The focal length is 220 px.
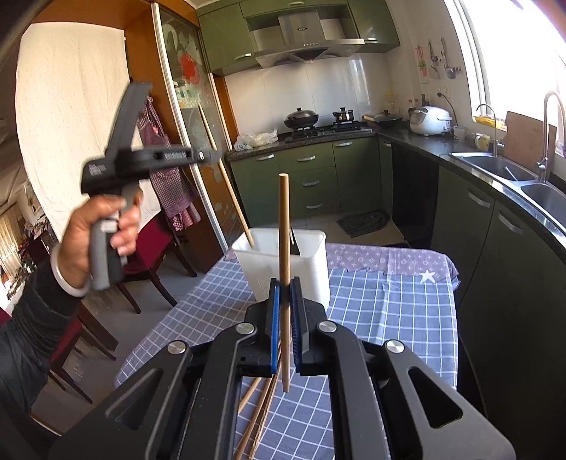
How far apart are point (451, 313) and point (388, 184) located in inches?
60.32

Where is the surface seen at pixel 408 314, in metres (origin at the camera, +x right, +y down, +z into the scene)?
(0.226, 0.144, 0.322)

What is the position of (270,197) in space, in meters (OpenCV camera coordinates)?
(-0.094, -0.321, 1.935)

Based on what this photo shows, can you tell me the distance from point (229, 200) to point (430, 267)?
157.8 cm

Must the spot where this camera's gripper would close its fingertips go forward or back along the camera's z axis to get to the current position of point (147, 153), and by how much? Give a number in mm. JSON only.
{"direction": "forward", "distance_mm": 35}

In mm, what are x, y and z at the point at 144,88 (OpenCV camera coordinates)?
(-138, -146, 151)

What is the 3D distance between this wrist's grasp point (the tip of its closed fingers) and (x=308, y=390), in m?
0.239

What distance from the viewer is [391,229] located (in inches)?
66.65

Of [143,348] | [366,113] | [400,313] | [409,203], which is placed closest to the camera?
[400,313]

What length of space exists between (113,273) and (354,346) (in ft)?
0.768

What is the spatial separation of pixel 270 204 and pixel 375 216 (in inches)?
38.80

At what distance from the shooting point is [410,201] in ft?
4.032

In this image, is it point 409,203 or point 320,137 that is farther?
point 320,137

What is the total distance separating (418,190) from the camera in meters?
1.083

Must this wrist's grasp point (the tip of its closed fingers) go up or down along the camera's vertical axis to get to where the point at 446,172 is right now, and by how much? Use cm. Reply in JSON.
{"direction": "up", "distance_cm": 30.8}

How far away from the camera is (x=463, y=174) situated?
0.612 metres

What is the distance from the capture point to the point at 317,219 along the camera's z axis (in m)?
2.052

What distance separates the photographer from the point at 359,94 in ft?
5.939

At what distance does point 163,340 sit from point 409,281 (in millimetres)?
536

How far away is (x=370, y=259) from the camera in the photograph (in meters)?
0.471

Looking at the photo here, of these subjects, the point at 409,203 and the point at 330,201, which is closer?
the point at 409,203

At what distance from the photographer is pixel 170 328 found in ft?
1.367

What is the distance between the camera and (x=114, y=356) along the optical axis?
3.605ft

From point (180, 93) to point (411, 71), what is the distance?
1899mm

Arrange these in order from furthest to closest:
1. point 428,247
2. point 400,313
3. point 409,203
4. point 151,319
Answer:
1. point 151,319
2. point 409,203
3. point 428,247
4. point 400,313

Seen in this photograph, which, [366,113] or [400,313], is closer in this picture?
[400,313]

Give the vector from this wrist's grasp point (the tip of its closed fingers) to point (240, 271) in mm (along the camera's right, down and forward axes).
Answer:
(-107, 60, 419)
